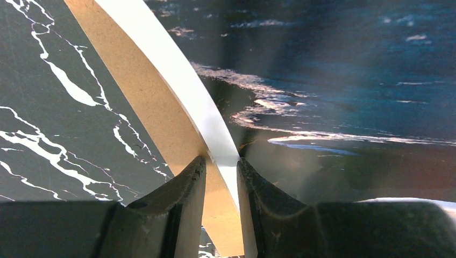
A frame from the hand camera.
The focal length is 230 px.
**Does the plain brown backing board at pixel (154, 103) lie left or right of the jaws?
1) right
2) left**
2

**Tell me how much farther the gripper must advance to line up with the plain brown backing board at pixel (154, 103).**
5 millimeters.

